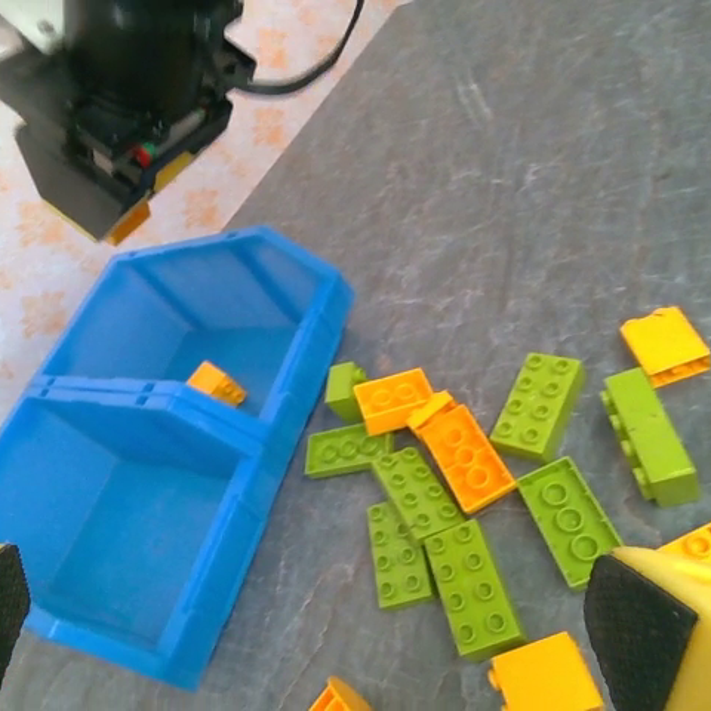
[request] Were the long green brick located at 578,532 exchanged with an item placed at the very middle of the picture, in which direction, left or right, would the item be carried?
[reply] right
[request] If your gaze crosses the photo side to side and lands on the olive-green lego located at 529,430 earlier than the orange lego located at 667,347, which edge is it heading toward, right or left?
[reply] right
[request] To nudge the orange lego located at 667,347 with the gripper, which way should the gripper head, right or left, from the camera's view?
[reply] right
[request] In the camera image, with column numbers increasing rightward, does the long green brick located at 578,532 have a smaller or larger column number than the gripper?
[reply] larger
